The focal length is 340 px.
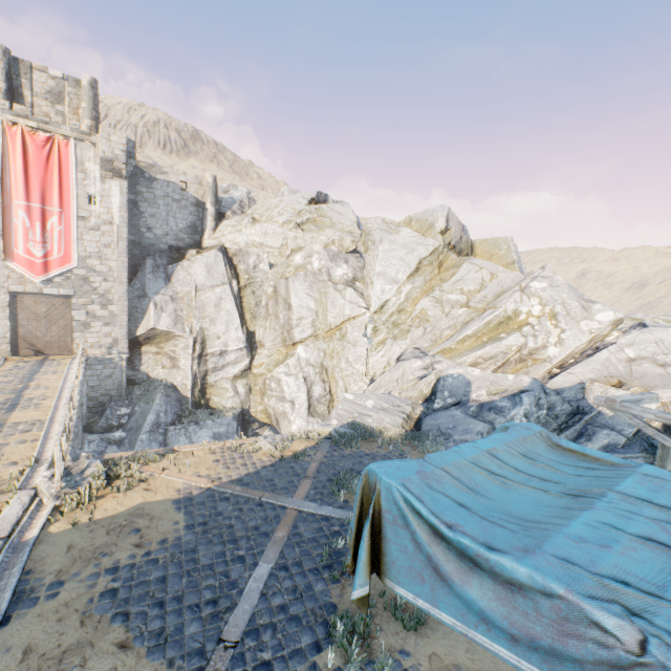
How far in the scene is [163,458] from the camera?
31.8ft

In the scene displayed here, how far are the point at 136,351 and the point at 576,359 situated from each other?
27511mm

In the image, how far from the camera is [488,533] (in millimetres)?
2734

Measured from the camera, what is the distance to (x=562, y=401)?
45.0ft

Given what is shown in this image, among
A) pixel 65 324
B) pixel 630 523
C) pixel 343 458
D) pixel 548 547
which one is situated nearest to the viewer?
pixel 548 547

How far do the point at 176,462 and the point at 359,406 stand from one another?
6.97 metres

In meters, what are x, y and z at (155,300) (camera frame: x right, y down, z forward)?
(-13.50, -2.64, 25.19)

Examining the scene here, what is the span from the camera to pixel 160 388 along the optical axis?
23.5 meters

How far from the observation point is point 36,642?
456 cm

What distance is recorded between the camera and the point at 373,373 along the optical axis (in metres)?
20.6

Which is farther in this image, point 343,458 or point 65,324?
point 65,324

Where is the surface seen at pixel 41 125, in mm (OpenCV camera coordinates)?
(-17422, -12453, 19875)

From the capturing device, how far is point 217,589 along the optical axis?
5.55 m

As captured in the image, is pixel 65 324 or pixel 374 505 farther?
pixel 65 324

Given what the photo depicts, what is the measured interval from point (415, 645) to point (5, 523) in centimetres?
778

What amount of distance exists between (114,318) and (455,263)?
79.1ft

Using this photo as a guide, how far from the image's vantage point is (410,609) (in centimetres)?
540

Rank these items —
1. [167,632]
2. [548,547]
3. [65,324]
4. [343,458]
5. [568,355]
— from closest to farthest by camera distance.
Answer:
[548,547], [167,632], [343,458], [568,355], [65,324]

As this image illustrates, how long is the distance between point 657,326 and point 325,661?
17.2 meters

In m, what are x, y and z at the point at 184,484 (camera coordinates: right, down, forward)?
(-3.82, 3.77, 8.47)

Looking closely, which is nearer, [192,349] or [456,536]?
[456,536]

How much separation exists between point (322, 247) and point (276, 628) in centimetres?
2365

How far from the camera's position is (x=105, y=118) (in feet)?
249
